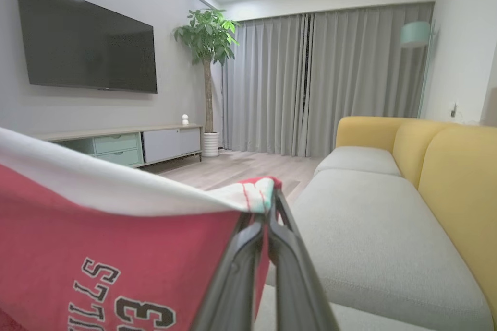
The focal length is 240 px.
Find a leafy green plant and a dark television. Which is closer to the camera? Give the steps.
Leafy green plant: pixel (204, 35), depth ≈ 291.2 cm
Dark television: pixel (89, 46), depth ≈ 195.7 cm
Depths: 195.7 < 291.2
Closer to the camera: dark television
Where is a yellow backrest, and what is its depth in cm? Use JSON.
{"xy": [494, 185], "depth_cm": 60.1}
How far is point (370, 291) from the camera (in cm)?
52.5
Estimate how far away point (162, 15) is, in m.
2.69
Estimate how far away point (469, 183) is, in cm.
74.6
